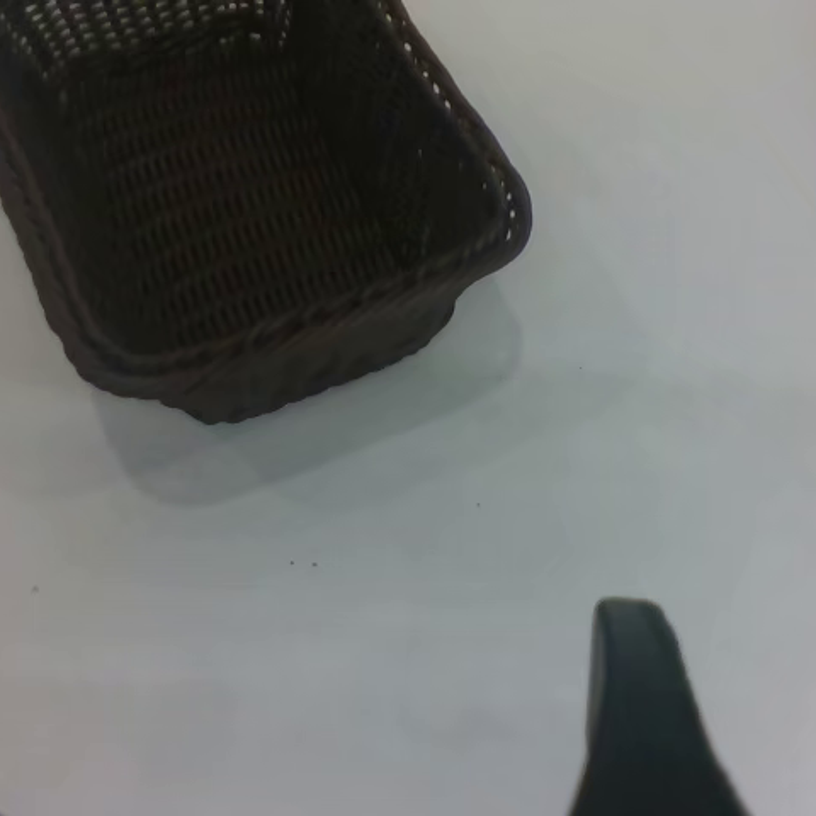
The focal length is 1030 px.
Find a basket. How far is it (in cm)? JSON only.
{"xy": [226, 223], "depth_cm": 53.0}
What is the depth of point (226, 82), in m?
0.579
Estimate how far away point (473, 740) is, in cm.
41.8
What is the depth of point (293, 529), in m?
0.461
